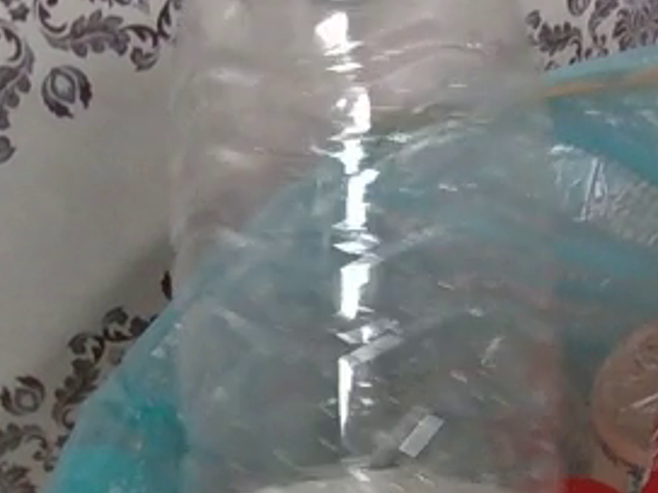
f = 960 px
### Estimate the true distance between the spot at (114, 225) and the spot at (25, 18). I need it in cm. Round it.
7

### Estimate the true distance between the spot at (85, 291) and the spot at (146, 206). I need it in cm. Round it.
3

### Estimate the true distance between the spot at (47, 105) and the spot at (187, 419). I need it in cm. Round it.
11

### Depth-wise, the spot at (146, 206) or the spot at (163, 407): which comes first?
spot at (163, 407)

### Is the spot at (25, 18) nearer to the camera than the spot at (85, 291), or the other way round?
spot at (25, 18)

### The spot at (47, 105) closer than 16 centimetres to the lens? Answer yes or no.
No.

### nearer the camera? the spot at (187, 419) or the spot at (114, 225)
spot at (187, 419)

